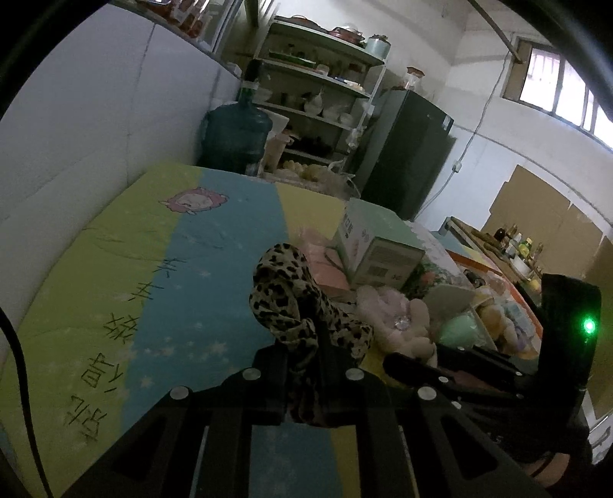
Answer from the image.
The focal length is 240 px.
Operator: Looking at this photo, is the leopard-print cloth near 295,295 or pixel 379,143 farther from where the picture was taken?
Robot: pixel 379,143
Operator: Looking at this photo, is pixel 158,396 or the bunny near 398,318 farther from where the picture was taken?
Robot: bunny near 398,318
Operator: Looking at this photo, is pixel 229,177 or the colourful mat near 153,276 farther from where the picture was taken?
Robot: pixel 229,177
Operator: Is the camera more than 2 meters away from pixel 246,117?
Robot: No.
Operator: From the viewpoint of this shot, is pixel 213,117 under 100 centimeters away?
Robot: Yes.
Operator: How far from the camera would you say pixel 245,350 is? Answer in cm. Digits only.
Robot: 14.8
